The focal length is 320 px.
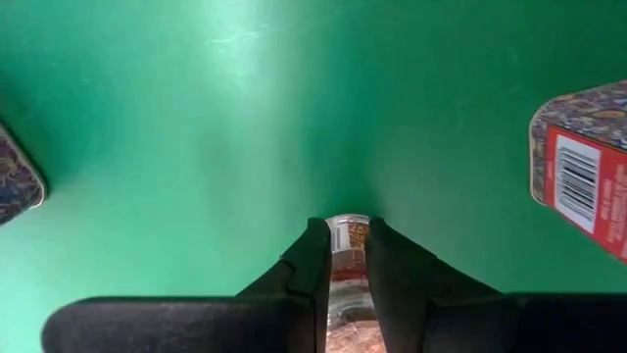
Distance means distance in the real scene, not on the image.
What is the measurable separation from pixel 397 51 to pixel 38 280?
206 mm

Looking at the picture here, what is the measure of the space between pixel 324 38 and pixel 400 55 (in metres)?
0.03

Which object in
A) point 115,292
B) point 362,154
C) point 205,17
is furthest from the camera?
point 115,292

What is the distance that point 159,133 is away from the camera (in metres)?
0.13

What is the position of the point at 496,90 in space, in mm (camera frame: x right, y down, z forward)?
(72, -36, 126)

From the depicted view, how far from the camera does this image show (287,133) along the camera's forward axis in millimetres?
133

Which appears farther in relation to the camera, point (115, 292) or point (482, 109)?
point (115, 292)

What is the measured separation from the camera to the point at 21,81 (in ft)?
0.40

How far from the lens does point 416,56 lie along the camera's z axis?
4.76 inches

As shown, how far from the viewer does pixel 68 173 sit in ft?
0.46

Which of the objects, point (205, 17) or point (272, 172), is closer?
point (205, 17)

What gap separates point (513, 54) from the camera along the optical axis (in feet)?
0.40

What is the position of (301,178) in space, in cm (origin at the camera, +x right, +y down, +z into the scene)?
(-0.7, -0.1, 14.1)

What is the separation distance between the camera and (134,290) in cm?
16.7

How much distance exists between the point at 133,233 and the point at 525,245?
0.19m

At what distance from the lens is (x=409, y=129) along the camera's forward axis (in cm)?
13.3

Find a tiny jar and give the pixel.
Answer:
(345, 240)

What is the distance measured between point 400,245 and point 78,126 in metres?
0.14
